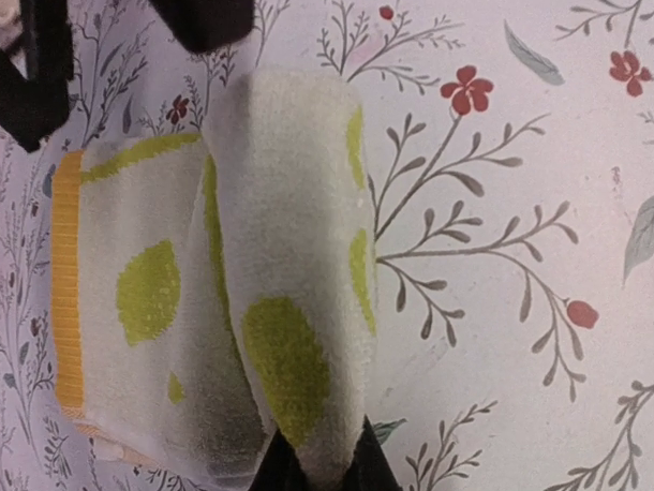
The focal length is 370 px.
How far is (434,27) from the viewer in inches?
4.49

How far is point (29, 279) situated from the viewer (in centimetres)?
18.0

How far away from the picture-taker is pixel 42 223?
182 mm

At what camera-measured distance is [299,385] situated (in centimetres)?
6.9

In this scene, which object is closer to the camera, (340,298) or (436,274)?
(340,298)

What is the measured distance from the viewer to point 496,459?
0.09 metres

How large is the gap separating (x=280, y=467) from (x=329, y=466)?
1.0 centimetres

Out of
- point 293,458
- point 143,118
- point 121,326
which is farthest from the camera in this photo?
point 143,118

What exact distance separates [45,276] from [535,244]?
240 millimetres

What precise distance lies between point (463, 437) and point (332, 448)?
0.05m

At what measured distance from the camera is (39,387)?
6.45 inches

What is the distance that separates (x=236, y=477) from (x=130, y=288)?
7.6 centimetres

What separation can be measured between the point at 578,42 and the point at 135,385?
202mm

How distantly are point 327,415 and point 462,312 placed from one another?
0.05 metres

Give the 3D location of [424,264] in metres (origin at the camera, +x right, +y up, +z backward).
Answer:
(0.028, -0.005, -0.104)

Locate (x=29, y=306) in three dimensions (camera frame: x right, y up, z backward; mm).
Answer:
(-188, -39, -176)

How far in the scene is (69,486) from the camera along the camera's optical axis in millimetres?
146

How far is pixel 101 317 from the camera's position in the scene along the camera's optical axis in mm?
122

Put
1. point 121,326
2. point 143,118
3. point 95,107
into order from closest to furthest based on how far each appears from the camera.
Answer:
1. point 121,326
2. point 143,118
3. point 95,107

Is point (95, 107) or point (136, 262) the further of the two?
point (95, 107)

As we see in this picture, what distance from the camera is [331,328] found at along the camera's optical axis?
71 millimetres

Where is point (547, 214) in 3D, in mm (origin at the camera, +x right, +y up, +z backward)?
(64, 9, -93)
